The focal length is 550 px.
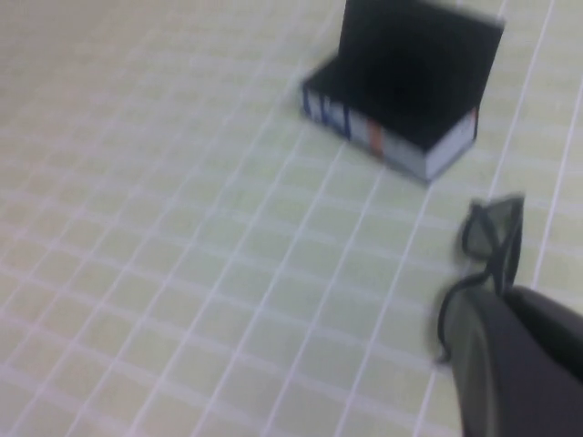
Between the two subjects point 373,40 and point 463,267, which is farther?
point 373,40

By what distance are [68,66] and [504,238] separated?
65.7cm

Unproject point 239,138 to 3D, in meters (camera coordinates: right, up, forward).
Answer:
(-0.056, 0.102, 0.616)

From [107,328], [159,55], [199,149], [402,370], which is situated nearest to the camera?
[402,370]

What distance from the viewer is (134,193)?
602mm

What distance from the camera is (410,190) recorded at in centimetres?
50.7

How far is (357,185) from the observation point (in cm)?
52.6

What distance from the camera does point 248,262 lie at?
49.9 cm

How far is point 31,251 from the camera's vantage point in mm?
581

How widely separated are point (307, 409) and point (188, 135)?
1.196 ft

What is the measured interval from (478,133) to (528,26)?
0.572 feet

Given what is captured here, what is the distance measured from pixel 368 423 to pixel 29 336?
1.044 feet

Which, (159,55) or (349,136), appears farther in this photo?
(159,55)

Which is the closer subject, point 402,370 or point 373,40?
point 402,370

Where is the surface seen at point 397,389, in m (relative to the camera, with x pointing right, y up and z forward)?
(0.077, -0.113, 0.394)

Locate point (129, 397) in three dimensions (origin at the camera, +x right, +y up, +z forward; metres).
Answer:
(-0.126, -0.132, 0.440)

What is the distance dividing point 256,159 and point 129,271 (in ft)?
0.57

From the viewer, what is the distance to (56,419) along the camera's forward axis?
17.45 inches

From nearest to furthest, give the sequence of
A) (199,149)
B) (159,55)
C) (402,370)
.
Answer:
(402,370) → (199,149) → (159,55)

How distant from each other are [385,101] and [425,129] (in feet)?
0.18

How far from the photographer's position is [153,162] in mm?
627

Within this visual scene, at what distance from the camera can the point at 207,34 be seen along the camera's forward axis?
0.76 metres

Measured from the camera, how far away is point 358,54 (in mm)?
548
